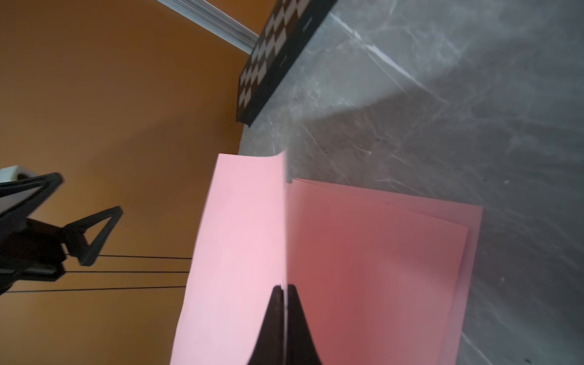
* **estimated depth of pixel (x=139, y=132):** 0.494 m.
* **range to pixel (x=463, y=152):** 0.150 m.
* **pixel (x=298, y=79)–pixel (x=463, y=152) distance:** 0.291 m.
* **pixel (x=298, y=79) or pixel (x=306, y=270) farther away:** Pixel (x=298, y=79).
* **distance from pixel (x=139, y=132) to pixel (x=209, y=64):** 0.258 m.
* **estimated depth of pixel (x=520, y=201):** 0.123 m.
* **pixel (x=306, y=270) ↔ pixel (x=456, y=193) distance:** 0.171 m.
